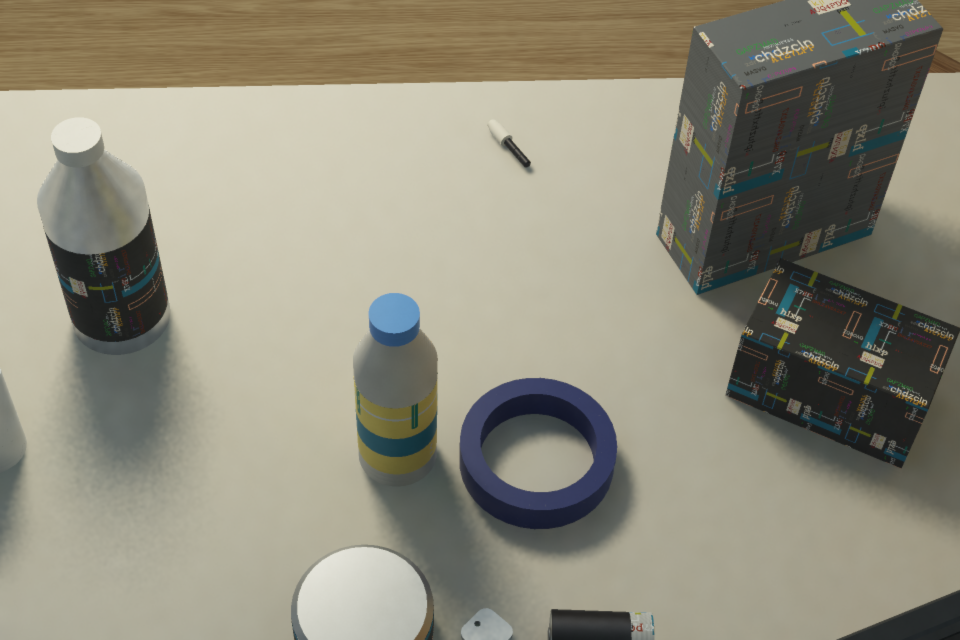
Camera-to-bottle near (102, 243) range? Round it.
roughly 0.98 m
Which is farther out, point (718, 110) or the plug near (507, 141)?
the plug near (507, 141)
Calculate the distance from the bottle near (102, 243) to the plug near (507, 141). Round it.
roughly 0.35 m
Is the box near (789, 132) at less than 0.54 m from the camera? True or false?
false
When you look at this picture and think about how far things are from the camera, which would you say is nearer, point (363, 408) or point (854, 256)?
point (363, 408)
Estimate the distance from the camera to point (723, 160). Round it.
roughly 1.01 m
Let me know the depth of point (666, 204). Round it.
roughly 1.12 m
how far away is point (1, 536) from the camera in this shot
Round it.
roughly 0.98 m
